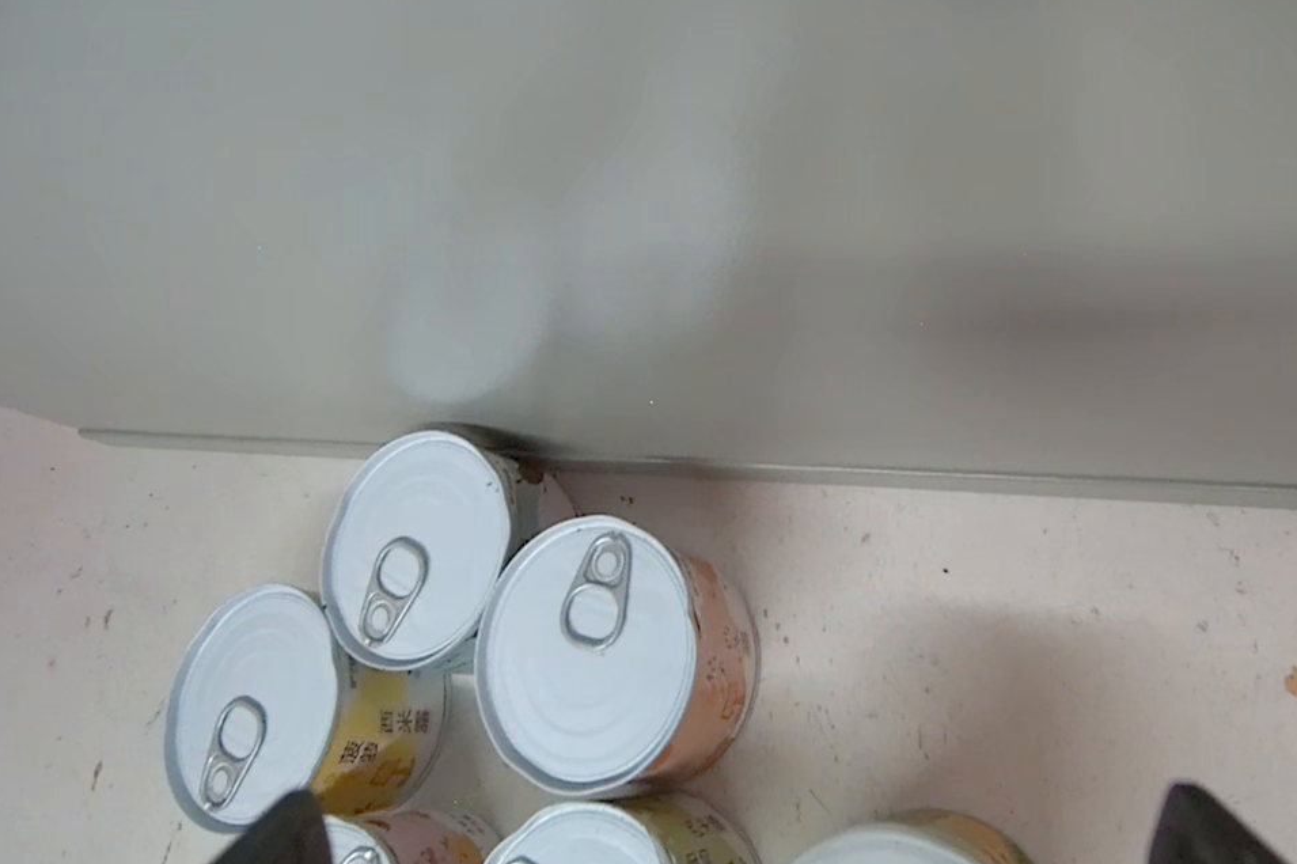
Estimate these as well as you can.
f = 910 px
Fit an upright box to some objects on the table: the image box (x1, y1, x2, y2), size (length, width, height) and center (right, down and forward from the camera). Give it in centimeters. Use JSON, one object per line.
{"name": "white lidded can", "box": [477, 515, 758, 797], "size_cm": [7.7, 7.2, 6.2], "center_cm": [-0.2, 6.8, 31.5]}

